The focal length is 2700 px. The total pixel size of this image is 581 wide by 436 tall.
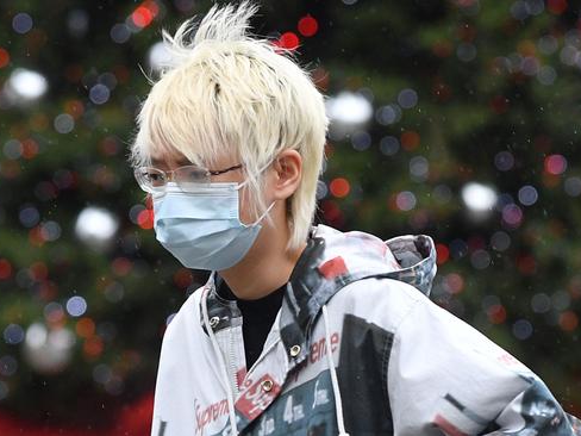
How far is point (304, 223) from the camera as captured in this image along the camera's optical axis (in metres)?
5.17

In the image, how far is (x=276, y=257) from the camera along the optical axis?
16.9ft

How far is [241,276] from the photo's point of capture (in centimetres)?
521

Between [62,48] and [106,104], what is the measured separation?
386 mm

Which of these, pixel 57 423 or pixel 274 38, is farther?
pixel 57 423

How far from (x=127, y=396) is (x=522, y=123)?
2.56m

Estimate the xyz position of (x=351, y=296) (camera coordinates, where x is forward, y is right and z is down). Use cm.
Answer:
(483, 11, 14)

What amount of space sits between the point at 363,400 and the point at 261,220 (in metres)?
0.56

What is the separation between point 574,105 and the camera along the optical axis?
11874 millimetres

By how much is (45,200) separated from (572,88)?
237cm

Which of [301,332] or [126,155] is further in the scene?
[126,155]

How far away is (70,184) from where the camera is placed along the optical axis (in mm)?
11915

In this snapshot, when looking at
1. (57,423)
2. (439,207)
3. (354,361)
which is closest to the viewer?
(354,361)

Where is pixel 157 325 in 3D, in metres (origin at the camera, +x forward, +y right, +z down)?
(12.27, -0.60, 0.49)

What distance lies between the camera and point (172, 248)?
17.8 feet

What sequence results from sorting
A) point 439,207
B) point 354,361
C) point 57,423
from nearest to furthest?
point 354,361 → point 439,207 → point 57,423

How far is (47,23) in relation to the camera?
12.0 m

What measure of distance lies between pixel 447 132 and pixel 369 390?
22.9ft

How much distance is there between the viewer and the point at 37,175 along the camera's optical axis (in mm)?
11798

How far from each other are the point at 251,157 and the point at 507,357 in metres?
0.69

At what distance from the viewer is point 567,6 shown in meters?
12.4

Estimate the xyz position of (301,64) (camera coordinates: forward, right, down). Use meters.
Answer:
(11.75, 0.05, -0.67)

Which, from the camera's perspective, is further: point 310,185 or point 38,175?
point 38,175
